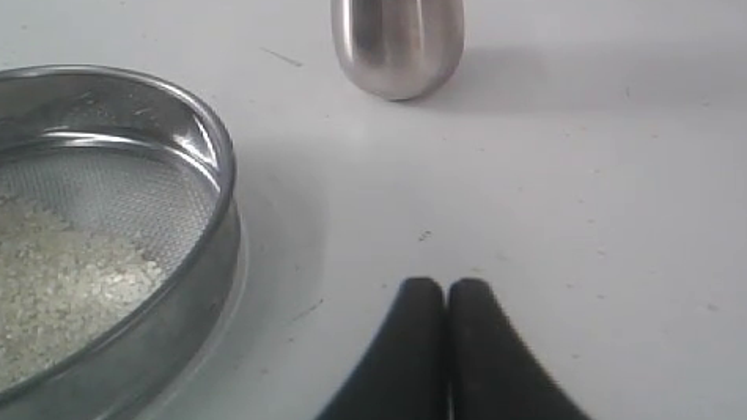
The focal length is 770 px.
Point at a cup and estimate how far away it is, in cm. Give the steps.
Position in the image: (398, 16)
Edges: (332, 18), (463, 18)
Apparent size = 463 − 332 = 131 px
Real size ≈ 7.1 cm
Distance = focal length × real size / apparent size = 770 × 7.1 / 131 = 41.7 cm
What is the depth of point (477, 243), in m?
0.348
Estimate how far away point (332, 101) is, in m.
0.443
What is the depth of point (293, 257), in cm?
34.4
